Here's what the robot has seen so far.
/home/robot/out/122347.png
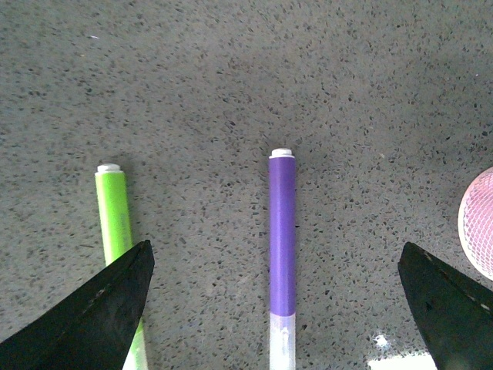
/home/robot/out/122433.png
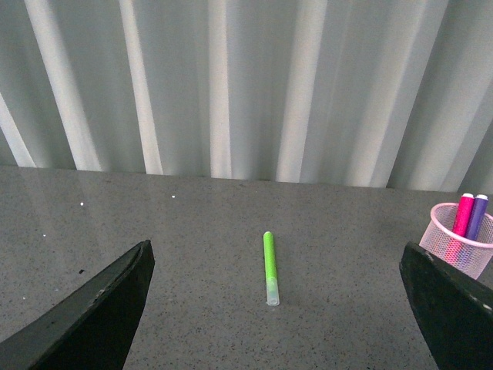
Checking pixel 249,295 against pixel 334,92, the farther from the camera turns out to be pixel 334,92.
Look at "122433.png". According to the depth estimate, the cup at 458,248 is 39 cm from the camera.
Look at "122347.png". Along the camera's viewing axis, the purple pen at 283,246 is 18 cm out.
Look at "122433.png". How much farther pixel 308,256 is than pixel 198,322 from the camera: 11 cm.
